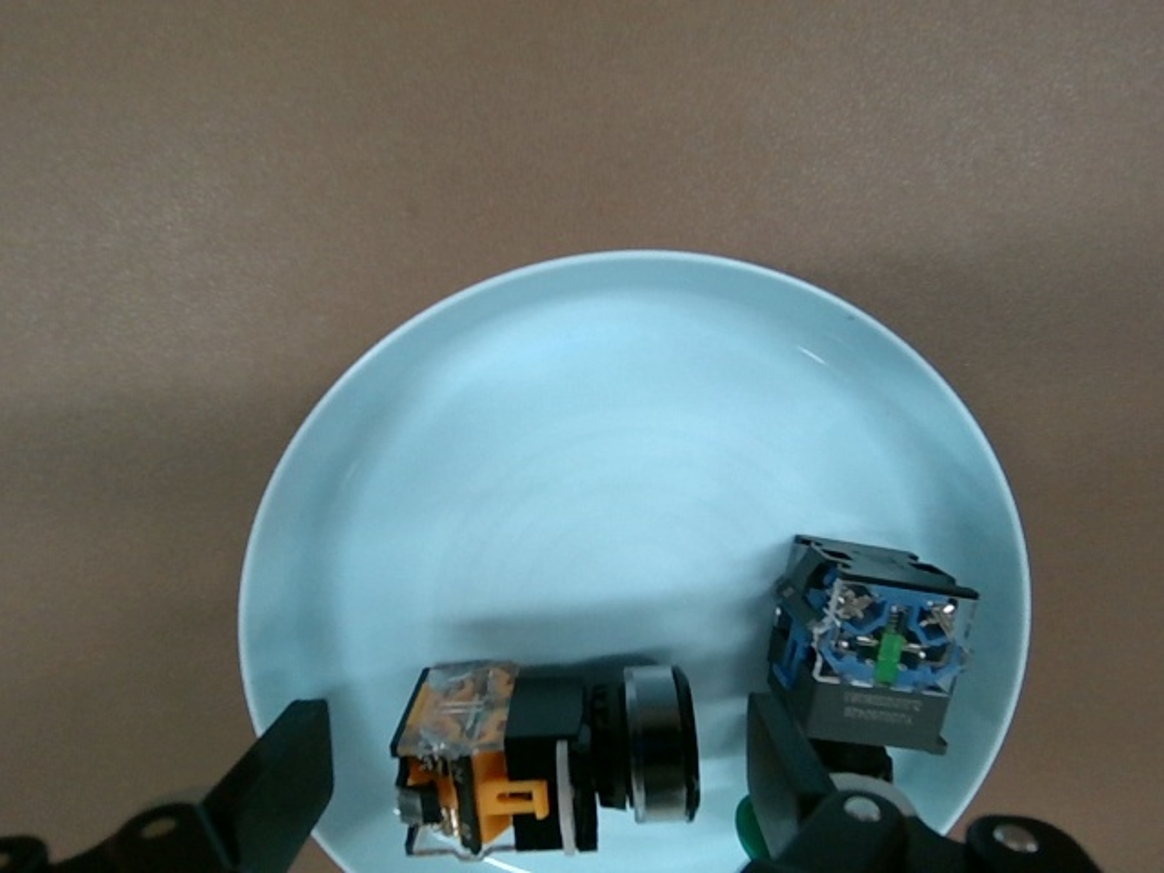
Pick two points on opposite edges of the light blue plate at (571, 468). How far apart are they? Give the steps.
Physical size ≈ 17.8 cm
Edges: (246, 561), (1024, 561)
Size in pixels = 1024 - 246 = 778 px
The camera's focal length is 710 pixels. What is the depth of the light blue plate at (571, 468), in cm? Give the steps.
Depth = focal length * physical size / size in pixels = 710 * 17.8 / 778 = 16.2 cm
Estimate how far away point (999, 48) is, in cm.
15.7
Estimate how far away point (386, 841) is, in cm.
18.2
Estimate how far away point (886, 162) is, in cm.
16.2
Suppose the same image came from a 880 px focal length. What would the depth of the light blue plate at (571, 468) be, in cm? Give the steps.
Depth = focal length * physical size / size in pixels = 880 * 17.8 / 778 = 20.1 cm
